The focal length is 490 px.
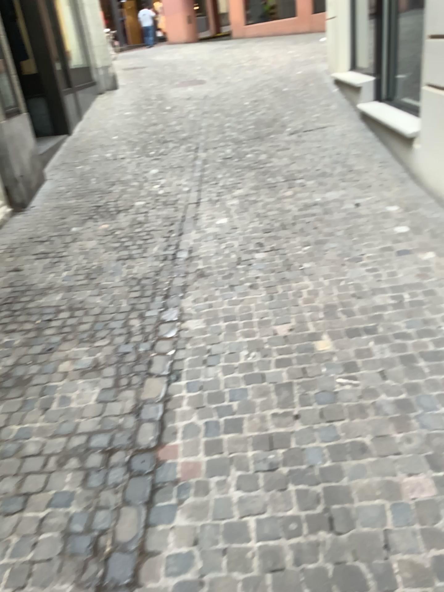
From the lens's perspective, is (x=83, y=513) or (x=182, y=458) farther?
(x=182, y=458)

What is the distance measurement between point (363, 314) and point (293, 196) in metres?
2.36

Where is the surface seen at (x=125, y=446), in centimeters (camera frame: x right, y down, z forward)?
(-43, 70, 217)

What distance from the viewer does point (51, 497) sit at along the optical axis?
1.97m

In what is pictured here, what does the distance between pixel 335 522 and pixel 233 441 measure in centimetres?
56

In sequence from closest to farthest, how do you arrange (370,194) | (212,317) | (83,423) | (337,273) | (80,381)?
(83,423)
(80,381)
(212,317)
(337,273)
(370,194)

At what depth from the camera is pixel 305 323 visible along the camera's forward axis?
2.84m

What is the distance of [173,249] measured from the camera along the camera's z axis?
13.5ft

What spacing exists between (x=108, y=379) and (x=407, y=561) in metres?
1.67

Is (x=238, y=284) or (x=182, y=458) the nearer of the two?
(x=182, y=458)

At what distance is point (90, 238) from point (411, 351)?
319 cm

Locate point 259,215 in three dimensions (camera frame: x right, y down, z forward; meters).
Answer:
(0.36, -0.70, 4.56)

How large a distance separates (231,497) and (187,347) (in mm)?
1091

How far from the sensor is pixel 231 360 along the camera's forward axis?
2631mm

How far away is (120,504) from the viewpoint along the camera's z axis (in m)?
1.89

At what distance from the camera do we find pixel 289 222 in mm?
4305

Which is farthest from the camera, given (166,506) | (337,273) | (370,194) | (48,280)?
(370,194)

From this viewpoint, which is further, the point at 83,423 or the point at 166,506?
the point at 83,423

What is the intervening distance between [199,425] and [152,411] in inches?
10.5

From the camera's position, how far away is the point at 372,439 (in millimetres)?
1986

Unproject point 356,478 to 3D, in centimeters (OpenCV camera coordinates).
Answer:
(51, 71, 183)

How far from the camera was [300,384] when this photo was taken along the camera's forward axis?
2.37 m

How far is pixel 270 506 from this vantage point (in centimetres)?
178
